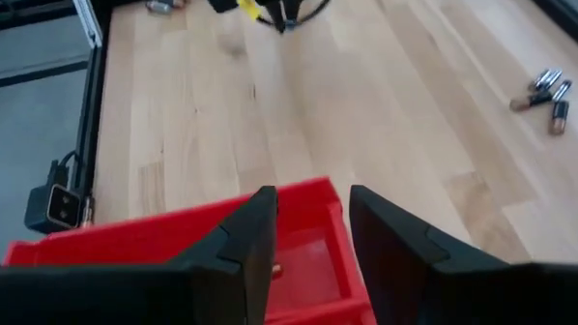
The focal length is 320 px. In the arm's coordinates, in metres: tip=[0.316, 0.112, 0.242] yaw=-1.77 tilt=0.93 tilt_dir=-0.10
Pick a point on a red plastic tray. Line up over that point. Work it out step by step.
Red plastic tray: pixel (317, 292)
Where the gripper would land: (328, 296)
Gap right in the picture ≈ -0.010 m
Gap up in the picture ≈ 0.003 m
Picture right, in the arm's axes = (cos(yaw), sin(yaw)) = (cos(-1.77), sin(-1.77)) = (-0.198, -0.980)
Picture up, in the arm's axes = (-sin(yaw), cos(yaw)) = (0.980, -0.198)
Move = gap right × picture right + gap up × picture up = -0.010 × (-0.198, -0.980) + 0.003 × (0.980, -0.198) = (0.005, 0.009) m
Goal = tip + move = (0.316, 0.112) + (0.005, 0.009) = (0.321, 0.121) m
Length of the move = √(0.005² + 0.009²) = 0.010 m
Already lined up (within 0.02 m)? 0.010 < 0.02, so yes
